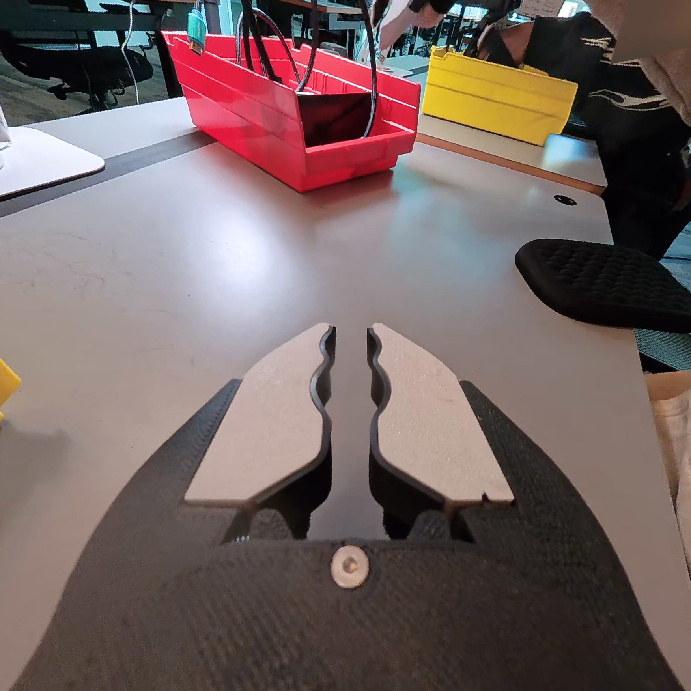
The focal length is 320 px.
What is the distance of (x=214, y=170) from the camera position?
0.413m

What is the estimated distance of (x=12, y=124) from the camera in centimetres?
208.9

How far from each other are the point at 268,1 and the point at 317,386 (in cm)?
387.4

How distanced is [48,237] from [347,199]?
0.989 ft

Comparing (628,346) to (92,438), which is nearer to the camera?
(92,438)

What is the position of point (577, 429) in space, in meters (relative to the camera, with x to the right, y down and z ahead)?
(0.161, 0.058, 0.215)

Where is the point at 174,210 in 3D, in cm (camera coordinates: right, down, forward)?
(-17.8, -14.1, 33.9)

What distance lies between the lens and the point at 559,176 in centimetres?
54.4

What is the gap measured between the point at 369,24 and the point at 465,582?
1.659ft

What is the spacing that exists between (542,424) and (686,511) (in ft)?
0.273

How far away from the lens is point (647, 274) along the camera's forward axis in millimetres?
333

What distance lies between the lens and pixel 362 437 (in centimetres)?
19.3

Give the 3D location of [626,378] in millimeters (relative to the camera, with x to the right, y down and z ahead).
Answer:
(228, 27, 252)

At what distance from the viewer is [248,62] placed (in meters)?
0.419

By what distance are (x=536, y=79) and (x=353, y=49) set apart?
402.4 cm

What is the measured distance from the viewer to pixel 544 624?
0.043 meters

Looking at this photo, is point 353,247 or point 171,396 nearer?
point 171,396

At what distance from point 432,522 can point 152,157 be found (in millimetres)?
517

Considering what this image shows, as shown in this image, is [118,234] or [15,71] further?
[15,71]

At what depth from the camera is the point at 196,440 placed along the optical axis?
76 millimetres

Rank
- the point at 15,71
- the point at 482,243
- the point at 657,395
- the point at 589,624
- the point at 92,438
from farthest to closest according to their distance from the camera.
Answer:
the point at 15,71 → the point at 482,243 → the point at 657,395 → the point at 92,438 → the point at 589,624

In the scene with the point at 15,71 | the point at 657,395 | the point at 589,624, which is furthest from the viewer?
the point at 15,71

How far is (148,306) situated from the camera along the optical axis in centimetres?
24.3
